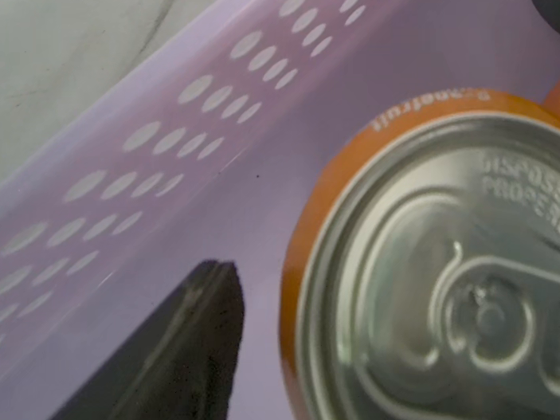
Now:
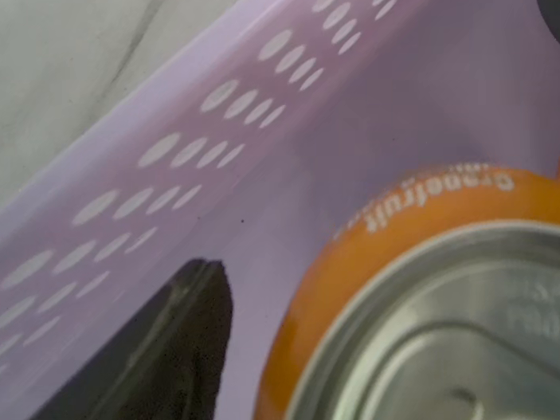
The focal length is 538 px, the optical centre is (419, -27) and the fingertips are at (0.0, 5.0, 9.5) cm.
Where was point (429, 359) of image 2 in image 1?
[417, 216]
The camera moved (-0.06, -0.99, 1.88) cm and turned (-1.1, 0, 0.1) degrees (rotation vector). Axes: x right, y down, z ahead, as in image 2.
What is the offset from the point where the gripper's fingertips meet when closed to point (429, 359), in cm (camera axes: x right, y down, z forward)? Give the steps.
Match in image 1: (417, 216)
Lens distortion: small
With the camera's turn undone = (417, 216) rotated by (1.1, 0, -0.1) degrees = (417, 204)
Shift in y = 204 − 359 = -155 px
Pixels from centre = 204 − (-27) = 231 px
Depth = (focal length × move down − pixels from centre × move ahead) ÷ shift = (538 × (-0.99) − 231 × 1.88) ÷ (-155) = (-532.62 − 434.28) ÷ (-155) = -966.9 ÷ (-155) = 6.2 cm
Right of the camera ≈ 0.1 cm
Down from the camera ≈ 4.2 cm
From the fingertips = (right, down, depth) − fingertips = (0.1, 4.2, 6.2) − (0.0, 5.0, 9.5) = (0.1, -0.8, -3.3) cm
Between the fingers? no
